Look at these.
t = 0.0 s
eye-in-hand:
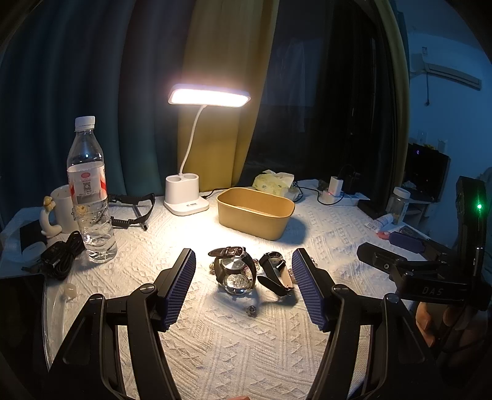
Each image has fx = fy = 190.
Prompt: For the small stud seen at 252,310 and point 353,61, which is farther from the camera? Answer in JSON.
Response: {"answer": "point 353,61"}

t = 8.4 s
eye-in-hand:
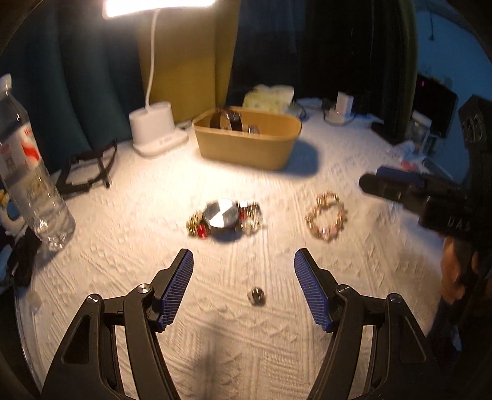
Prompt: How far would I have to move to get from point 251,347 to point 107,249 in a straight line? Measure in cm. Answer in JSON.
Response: {"answer_cm": 17.1}

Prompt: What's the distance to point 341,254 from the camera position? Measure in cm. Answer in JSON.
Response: {"answer_cm": 16.8}

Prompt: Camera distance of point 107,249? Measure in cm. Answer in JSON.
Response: {"answer_cm": 16.2}

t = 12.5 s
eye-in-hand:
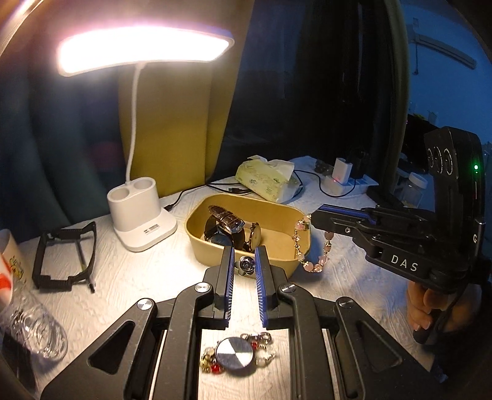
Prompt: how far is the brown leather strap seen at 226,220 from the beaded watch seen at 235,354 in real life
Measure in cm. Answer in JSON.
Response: {"answer_cm": 14.7}

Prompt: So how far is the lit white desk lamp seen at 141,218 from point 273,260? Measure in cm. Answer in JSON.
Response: {"answer_cm": 21.9}

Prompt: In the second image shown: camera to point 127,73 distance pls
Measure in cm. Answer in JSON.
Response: {"answer_cm": 27.8}

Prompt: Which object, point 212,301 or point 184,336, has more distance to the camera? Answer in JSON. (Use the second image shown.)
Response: {"answer": "point 212,301"}

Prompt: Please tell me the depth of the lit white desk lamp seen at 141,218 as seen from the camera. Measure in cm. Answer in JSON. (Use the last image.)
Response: {"answer_cm": 28.1}

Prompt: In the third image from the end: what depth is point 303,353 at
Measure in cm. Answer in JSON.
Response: {"answer_cm": 15.5}

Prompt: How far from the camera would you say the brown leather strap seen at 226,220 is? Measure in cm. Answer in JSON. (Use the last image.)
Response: {"answer_cm": 21.7}

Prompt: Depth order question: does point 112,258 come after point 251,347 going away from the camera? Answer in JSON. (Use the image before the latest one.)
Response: {"answer": true}

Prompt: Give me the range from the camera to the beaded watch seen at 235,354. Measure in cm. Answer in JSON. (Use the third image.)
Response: {"answer_cm": 13.7}

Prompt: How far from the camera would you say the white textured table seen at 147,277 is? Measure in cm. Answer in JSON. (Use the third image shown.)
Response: {"answer_cm": 21.6}

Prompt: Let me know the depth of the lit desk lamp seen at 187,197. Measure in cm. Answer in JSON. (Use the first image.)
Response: {"answer_cm": 46.7}

